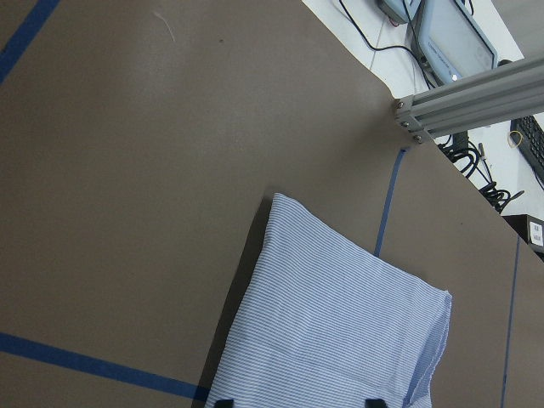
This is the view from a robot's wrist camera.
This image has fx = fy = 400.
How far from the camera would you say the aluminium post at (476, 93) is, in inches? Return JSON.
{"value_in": 17.3}
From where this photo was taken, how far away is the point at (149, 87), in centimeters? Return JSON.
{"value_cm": 31.1}
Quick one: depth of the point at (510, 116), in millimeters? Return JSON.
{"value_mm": 451}
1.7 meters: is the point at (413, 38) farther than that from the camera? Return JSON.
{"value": false}
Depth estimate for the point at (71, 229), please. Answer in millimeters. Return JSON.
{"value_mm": 265}
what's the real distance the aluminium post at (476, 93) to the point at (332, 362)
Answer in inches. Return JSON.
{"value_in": 13.0}
